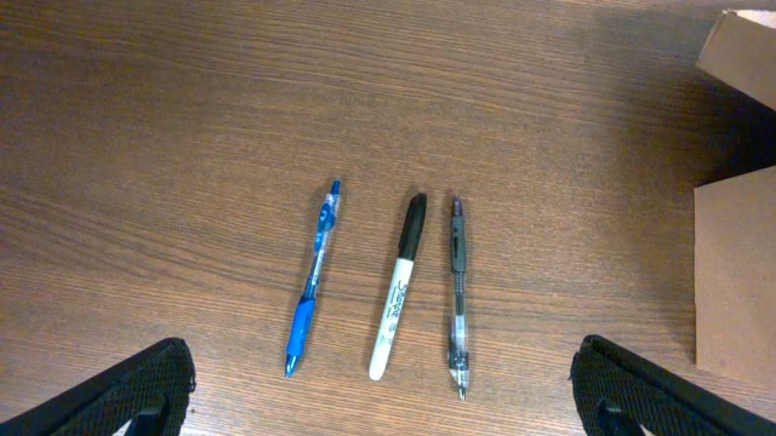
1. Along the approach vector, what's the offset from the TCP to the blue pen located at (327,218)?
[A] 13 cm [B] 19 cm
[B]
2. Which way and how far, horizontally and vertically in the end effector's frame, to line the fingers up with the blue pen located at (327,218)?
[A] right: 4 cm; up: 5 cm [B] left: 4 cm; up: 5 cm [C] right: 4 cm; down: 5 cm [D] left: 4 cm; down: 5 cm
[D]
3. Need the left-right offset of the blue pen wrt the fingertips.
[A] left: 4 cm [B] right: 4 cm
[A]
